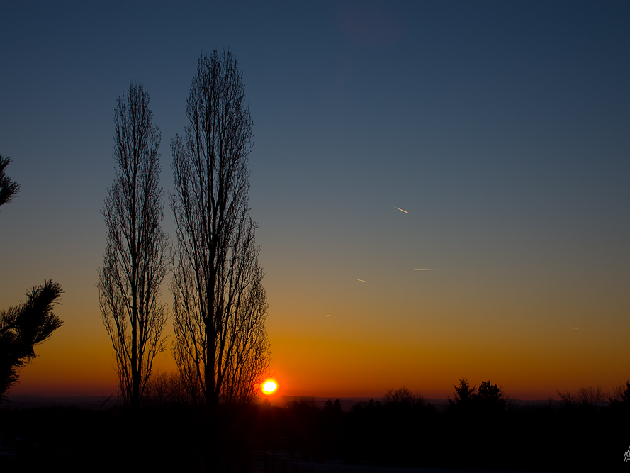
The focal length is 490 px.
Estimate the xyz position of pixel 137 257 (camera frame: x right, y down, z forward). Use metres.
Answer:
(-5.89, 0.70, 16.13)

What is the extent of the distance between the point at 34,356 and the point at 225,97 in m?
11.0

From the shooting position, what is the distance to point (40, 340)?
14.9 ft

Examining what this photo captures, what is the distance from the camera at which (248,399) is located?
14.0 m

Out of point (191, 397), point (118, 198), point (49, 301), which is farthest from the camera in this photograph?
point (118, 198)

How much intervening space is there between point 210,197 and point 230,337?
3.90 m

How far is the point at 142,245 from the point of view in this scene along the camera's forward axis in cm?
1624

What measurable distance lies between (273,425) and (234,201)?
1746 inches

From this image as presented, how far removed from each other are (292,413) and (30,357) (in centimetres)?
5729

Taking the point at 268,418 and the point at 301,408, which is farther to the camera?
the point at 301,408

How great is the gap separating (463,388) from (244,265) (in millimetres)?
42101

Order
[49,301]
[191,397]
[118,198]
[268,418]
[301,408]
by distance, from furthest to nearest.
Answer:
1. [301,408]
2. [268,418]
3. [118,198]
4. [191,397]
5. [49,301]

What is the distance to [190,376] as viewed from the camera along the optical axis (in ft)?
42.9

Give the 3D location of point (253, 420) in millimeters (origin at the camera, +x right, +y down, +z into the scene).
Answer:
(-2606, 7755, 20633)

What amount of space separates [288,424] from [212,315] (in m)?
47.5

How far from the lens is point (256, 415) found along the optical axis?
2195 cm

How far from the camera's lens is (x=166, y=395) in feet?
53.2

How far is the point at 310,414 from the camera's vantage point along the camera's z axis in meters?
56.7

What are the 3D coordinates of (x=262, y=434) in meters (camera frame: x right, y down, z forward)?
(-4.52, 17.04, 42.09)

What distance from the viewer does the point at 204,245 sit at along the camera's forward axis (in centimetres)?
1334

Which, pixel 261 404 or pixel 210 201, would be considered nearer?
pixel 210 201

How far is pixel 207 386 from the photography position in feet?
41.5
